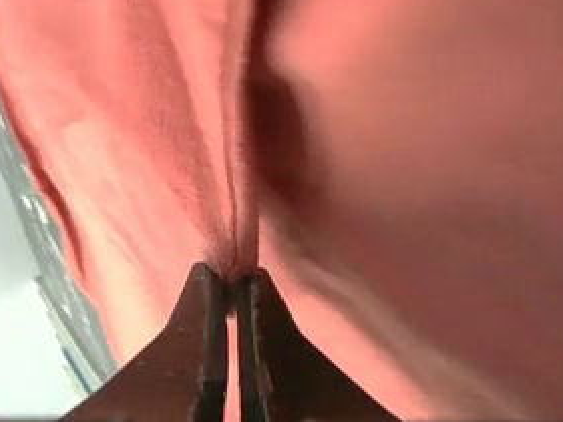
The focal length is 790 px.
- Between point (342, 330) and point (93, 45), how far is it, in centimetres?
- Going straight from point (93, 45) to point (342, 330) covers 8.9cm.
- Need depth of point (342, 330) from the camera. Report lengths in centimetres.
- In camera coordinates, point (342, 330) has a depth of 14.1cm.
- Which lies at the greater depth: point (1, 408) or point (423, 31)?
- Out of point (1, 408) and point (423, 31), the one further from the camera is point (1, 408).
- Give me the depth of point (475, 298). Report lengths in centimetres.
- The camera sees point (475, 298) at a depth of 10.6cm.
